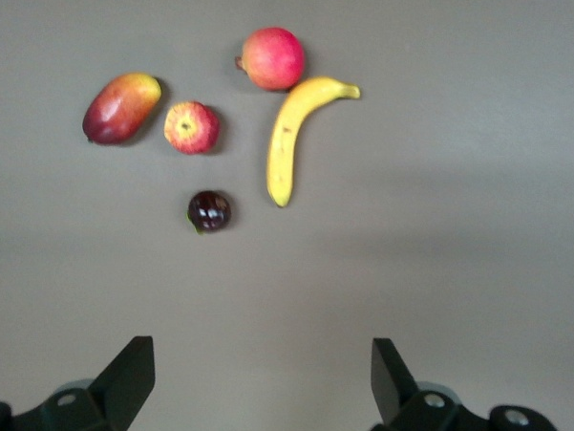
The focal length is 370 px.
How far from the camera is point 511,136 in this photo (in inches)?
20.26

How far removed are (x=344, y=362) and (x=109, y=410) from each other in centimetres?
52.6

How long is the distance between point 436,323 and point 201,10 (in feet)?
1.877

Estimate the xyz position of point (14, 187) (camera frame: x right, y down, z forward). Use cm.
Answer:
(-41.8, -4.3, 56.2)

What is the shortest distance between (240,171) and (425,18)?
32.7 centimetres

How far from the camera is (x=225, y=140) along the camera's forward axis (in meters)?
0.536

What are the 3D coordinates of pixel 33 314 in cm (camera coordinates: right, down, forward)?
(-41.5, 16.3, 59.9)

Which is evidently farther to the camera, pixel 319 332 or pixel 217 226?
pixel 319 332

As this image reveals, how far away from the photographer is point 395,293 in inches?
22.20

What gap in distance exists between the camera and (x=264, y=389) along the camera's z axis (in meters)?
0.604

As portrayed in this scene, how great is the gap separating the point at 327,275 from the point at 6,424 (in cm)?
48.8

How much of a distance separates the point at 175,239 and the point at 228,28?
313 mm

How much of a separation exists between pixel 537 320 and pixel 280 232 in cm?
41.5

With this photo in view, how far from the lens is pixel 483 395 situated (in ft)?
1.926

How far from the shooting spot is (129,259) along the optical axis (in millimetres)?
575

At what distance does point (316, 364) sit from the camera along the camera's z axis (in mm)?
592

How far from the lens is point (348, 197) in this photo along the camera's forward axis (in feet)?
1.777

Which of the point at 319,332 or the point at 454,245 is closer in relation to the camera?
the point at 454,245

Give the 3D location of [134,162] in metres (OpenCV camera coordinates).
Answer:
(-0.227, -0.078, 0.547)

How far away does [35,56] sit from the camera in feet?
1.726
